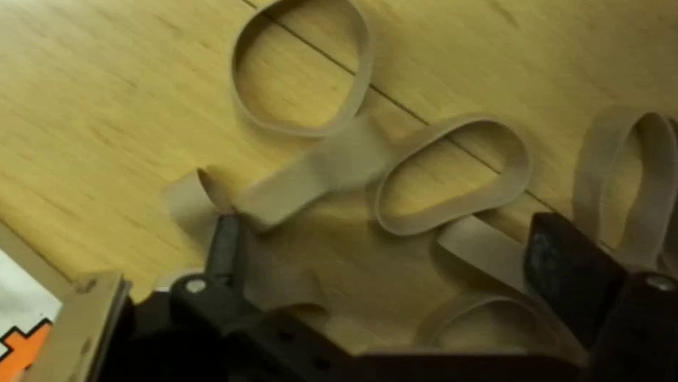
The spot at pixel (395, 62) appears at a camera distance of 16 centimeters.
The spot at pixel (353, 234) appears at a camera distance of 17 centimeters.
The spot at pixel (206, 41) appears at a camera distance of 15 centimeters.
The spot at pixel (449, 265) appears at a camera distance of 18 centimeters.
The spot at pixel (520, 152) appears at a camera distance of 17 centimeters.
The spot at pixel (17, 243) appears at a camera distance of 15 centimeters.
